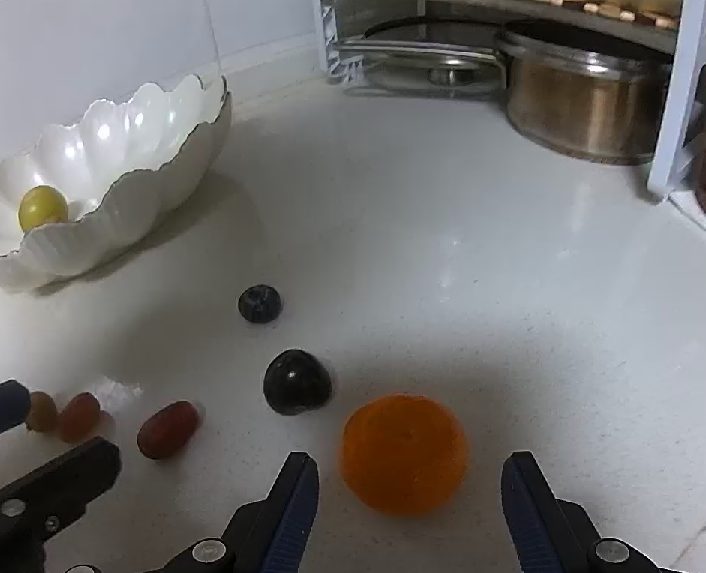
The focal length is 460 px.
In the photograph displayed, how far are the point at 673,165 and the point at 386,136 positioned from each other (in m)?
0.241

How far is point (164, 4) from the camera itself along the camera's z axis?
0.420 metres

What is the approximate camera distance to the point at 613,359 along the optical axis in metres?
0.195

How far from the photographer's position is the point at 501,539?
5.68 inches

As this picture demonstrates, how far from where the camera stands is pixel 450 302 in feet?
0.778

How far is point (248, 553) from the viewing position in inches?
2.91

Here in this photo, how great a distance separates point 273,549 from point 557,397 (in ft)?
0.499

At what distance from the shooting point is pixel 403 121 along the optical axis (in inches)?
16.58

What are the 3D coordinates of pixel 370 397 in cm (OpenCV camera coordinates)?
(0.7, 4.9, 20.1)

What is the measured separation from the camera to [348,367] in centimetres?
21.5

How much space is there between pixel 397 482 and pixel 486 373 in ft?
0.264

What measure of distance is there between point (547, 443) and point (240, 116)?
46.3 cm

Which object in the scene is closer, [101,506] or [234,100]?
[101,506]

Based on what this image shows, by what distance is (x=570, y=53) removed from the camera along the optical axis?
11.01 inches

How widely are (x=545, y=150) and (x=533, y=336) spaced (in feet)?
0.698

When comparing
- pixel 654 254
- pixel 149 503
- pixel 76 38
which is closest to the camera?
pixel 149 503

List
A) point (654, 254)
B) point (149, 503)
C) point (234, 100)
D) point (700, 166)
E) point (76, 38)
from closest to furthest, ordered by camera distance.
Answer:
point (149, 503) < point (654, 254) < point (700, 166) < point (76, 38) < point (234, 100)

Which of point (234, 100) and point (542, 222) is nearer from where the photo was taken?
point (542, 222)

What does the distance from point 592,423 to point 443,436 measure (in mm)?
77

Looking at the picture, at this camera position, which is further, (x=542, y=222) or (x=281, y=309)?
(x=542, y=222)

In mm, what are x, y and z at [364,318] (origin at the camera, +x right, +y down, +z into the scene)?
(6, 16, 237)

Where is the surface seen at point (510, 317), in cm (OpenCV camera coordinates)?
(7.9, 1.5, 22.3)

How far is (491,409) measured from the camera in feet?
0.613
